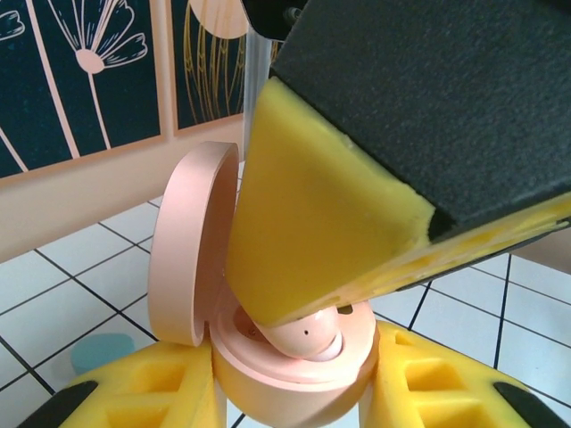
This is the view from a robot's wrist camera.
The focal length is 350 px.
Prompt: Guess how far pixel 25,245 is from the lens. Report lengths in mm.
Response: 512mm

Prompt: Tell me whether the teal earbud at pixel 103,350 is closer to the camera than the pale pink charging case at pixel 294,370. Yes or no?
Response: no

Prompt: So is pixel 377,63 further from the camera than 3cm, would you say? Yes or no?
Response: yes

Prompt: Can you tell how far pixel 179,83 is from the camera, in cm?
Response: 65.7cm

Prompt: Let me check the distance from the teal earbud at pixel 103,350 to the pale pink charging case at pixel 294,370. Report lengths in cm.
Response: 35.6cm

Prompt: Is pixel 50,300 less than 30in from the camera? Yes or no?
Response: yes

